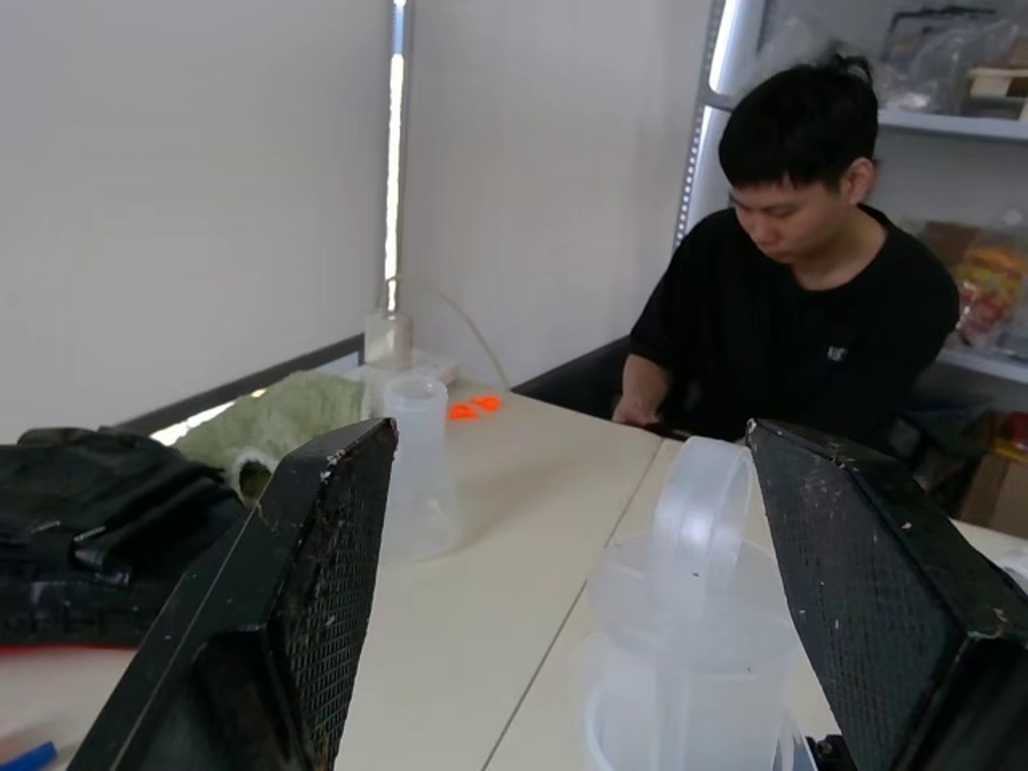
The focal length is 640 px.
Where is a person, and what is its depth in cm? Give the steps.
Pixel: (805, 305)
Opposite edges: (700, 221), (949, 335)
Size in the image = sqrt((949 - 700)^2 + (335 - 221)^2) = 274 px
True size: about 39.7 cm
Depth = focal length * true size / size in the image = 640 * 39.7 / 274 = 92.7 cm
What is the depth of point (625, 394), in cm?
110.3
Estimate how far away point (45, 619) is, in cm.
34.6
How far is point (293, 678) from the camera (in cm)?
6.2
